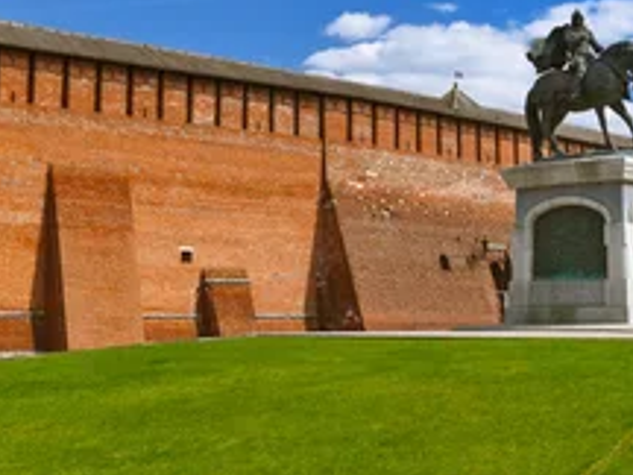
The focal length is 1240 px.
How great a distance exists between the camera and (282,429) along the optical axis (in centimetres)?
919

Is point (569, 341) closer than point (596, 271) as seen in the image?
Yes

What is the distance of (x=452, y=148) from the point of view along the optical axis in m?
31.3

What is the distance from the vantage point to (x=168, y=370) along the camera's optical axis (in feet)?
41.5

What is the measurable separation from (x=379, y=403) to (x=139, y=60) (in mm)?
16649

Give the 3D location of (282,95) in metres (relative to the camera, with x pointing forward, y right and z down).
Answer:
(27.57, -0.75, -3.18)

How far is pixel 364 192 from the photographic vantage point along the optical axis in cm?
2859

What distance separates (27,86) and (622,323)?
41.0ft

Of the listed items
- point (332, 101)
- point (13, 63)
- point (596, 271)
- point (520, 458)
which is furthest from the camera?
point (332, 101)

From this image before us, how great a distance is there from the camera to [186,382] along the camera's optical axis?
11737 millimetres

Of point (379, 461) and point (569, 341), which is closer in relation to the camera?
point (379, 461)

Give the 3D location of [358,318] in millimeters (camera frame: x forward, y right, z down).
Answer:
(27355, 936, 1736)

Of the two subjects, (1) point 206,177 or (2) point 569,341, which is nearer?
(2) point 569,341

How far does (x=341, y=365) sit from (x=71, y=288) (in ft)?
37.3

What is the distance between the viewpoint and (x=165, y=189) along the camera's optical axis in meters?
24.9

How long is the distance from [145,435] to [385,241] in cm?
1934

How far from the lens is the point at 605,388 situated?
9910 mm

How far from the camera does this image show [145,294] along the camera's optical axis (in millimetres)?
24474

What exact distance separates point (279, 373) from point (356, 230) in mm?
16199

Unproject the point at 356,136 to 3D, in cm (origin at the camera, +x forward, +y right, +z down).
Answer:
(2889, 93, -237)

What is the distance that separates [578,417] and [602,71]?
31.2 ft

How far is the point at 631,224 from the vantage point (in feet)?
52.7

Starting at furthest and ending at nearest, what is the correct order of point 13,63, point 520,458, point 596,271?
point 13,63 > point 596,271 > point 520,458
